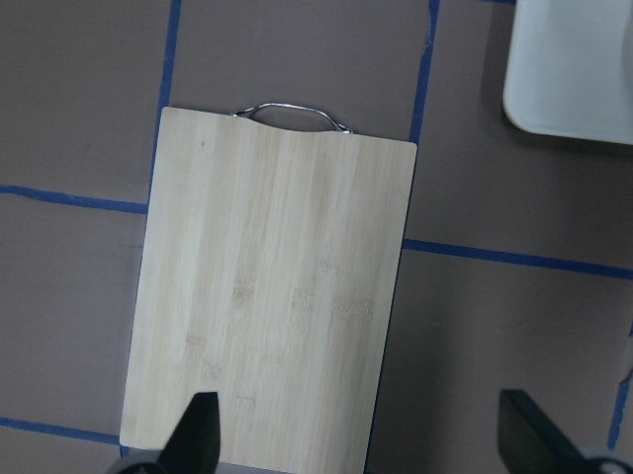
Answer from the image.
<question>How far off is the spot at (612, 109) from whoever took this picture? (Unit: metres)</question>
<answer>About 0.420 m</answer>
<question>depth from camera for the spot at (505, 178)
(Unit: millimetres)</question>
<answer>About 429 mm</answer>
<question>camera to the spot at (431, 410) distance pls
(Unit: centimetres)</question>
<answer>About 44.7 cm</answer>
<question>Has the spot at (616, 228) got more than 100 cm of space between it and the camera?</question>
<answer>No</answer>
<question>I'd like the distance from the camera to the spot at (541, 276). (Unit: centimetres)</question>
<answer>About 43.3 cm</answer>
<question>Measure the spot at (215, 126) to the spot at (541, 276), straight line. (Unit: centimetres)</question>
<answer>About 33.8 cm</answer>
